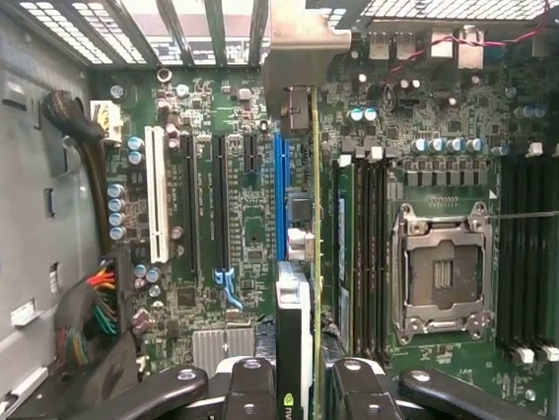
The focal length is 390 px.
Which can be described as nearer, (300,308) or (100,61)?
(300,308)

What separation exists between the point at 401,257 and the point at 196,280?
0.14 metres

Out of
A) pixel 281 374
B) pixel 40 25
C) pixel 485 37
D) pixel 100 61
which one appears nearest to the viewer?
pixel 281 374

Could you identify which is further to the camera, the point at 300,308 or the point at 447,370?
the point at 447,370

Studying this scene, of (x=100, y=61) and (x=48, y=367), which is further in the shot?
(x=100, y=61)

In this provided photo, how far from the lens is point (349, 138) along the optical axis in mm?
267

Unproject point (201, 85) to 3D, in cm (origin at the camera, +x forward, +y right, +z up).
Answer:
(25.5, -5.1, 8.2)

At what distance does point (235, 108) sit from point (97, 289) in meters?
0.14

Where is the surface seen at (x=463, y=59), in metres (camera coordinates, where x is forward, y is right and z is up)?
(0.241, 0.115, 0.093)

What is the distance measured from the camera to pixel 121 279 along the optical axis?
239 mm

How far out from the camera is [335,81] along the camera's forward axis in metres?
0.26

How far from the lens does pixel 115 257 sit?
23.5 centimetres

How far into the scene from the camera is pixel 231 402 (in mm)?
86

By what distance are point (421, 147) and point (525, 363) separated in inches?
6.76

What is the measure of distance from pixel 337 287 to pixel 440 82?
0.16 m

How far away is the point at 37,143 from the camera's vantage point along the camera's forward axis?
0.18 metres

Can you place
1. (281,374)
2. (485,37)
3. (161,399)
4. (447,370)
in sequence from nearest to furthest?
(161,399) < (281,374) < (485,37) < (447,370)

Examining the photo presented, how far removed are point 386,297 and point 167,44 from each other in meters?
0.21

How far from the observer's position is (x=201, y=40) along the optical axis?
0.22 meters

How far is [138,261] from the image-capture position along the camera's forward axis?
255 millimetres

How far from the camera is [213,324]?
0.874 feet

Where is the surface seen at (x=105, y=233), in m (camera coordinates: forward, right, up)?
(0.251, -0.113, -0.015)

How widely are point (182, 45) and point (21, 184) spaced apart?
0.11m
